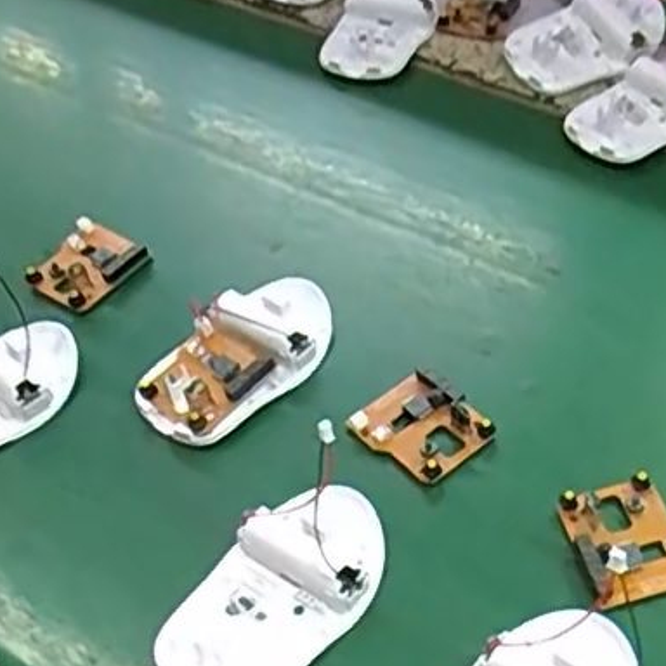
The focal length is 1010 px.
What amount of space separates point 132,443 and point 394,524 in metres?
0.129

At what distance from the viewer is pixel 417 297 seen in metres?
0.491

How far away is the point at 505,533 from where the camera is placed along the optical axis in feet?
1.276

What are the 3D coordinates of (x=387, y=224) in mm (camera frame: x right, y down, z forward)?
(29, -55, 525)

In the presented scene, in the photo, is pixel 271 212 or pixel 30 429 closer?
pixel 30 429

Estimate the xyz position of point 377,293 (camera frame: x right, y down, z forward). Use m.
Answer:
(0.022, -0.019, 0.495)

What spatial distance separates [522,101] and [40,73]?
302 mm

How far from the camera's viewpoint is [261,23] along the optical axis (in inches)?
26.48

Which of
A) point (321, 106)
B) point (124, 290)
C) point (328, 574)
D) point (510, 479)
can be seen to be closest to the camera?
point (328, 574)

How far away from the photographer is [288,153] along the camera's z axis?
577mm

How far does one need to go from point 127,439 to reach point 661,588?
0.780 feet

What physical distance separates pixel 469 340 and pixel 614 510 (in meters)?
0.116

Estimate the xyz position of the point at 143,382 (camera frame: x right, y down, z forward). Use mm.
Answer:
(-84, 23, 462)

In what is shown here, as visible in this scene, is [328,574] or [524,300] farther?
[524,300]

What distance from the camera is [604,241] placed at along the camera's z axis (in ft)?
1.643

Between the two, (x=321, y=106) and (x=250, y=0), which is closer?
(x=321, y=106)

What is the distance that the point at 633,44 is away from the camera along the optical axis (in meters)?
0.590

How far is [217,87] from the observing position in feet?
2.049

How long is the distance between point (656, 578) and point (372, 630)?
10.9 centimetres

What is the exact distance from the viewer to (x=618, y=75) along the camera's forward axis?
590mm

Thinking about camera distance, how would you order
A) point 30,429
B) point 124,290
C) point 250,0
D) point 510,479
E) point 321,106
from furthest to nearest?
point 250,0
point 321,106
point 124,290
point 30,429
point 510,479

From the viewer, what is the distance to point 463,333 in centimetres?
47.5

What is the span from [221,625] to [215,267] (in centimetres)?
19.6
